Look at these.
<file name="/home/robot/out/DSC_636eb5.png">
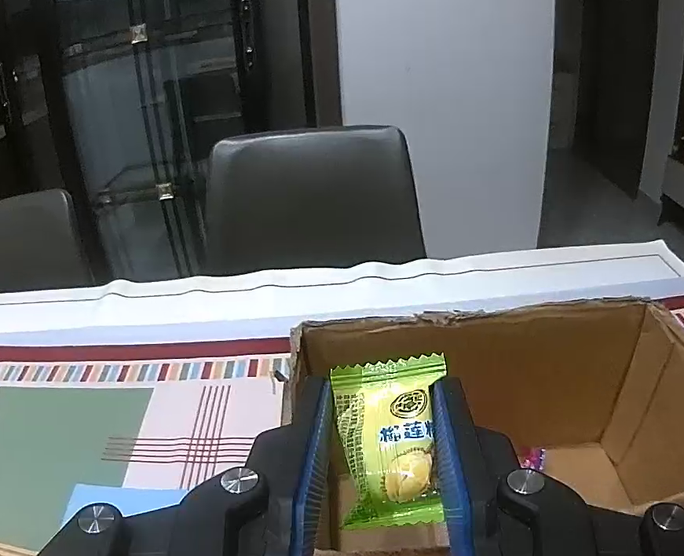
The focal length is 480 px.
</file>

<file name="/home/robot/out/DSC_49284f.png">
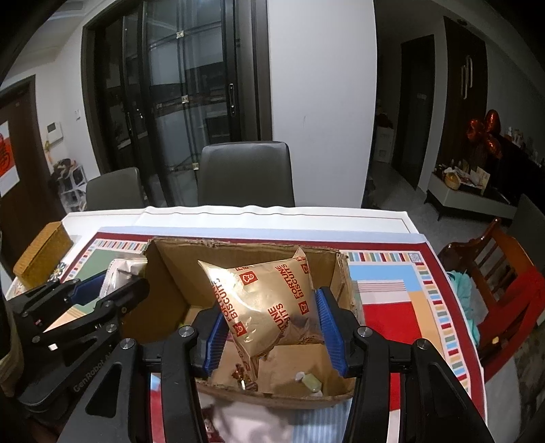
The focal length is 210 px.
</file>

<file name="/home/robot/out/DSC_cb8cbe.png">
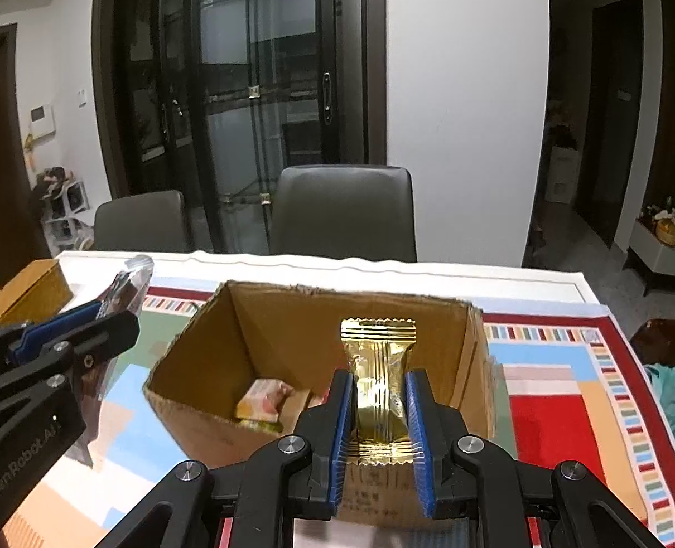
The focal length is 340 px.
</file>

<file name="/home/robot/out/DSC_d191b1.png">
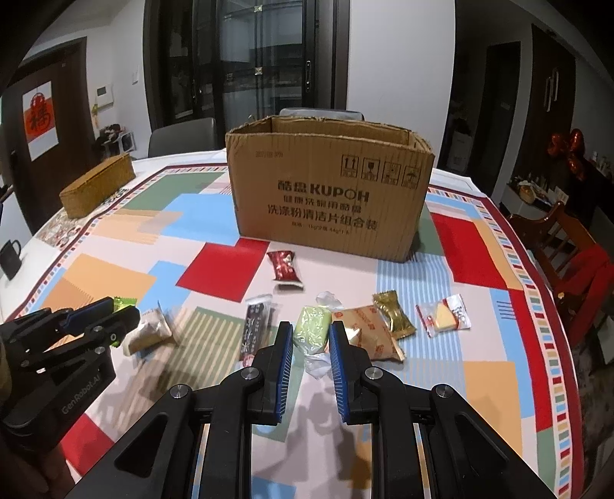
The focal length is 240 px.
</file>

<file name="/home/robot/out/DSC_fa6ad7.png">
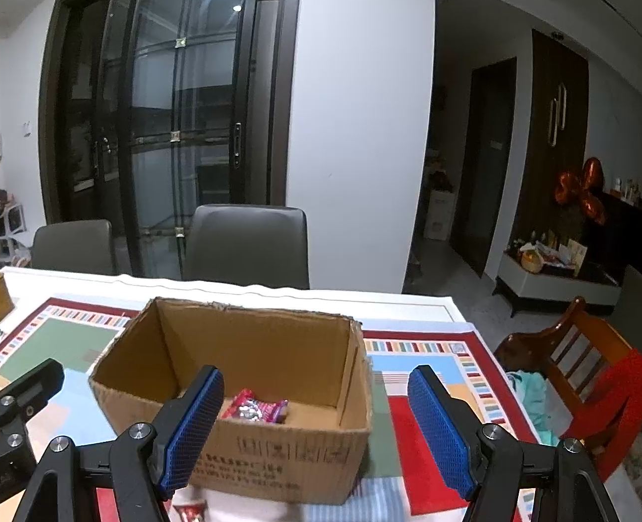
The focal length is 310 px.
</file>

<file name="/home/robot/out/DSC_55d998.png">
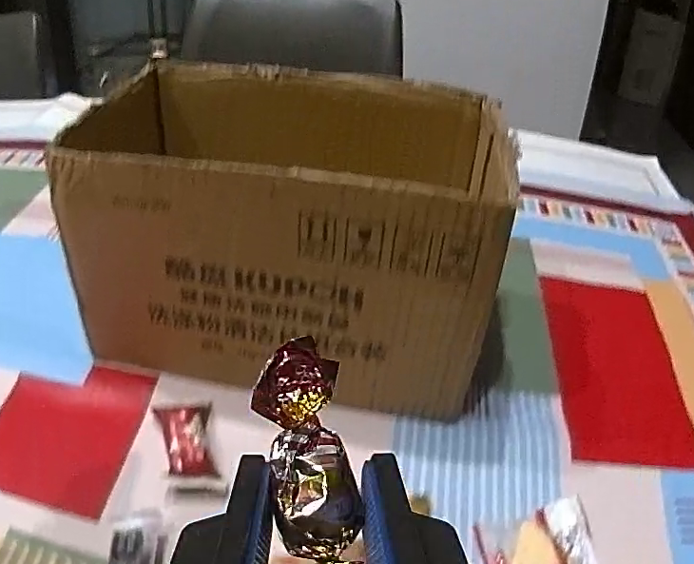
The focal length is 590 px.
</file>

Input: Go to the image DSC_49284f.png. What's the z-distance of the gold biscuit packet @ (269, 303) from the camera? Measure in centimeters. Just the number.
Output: 9.1
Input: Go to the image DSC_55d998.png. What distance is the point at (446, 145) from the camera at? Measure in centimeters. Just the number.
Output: 37.5
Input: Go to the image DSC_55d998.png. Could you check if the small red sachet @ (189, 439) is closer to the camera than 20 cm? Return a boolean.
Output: False
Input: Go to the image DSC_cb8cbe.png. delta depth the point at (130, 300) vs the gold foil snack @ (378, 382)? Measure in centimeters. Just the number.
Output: 2.6
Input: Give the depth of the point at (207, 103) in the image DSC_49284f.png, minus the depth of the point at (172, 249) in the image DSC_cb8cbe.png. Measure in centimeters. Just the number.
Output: 28.1
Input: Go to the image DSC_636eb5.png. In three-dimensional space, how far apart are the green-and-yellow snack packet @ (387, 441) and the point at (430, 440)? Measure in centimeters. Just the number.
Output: 1.0
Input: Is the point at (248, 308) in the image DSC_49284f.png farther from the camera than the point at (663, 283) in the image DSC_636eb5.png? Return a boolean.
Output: False
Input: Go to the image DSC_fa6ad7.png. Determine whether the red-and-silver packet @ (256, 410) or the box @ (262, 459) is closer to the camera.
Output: box
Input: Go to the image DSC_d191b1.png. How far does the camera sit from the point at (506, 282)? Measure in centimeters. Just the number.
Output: 26.6
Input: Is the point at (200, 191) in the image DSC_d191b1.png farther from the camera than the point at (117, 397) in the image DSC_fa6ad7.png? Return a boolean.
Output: True
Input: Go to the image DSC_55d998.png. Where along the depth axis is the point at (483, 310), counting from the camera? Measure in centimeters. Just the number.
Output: 27.3
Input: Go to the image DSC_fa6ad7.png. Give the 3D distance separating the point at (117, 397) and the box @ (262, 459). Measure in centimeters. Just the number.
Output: 12.4
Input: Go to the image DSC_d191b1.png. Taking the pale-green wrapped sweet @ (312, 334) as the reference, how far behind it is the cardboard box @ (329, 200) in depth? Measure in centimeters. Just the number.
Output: 14.0
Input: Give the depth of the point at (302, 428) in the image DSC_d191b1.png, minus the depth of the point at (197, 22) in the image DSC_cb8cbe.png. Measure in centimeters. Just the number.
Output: -103.2
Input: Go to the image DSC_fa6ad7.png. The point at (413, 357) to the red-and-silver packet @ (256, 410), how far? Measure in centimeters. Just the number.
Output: 28.2
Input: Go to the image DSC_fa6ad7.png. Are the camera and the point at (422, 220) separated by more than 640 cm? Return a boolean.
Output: False
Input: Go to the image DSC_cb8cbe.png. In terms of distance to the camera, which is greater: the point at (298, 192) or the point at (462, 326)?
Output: point at (298, 192)
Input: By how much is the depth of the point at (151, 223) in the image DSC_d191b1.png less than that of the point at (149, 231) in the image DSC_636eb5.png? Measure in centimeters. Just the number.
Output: 118.8
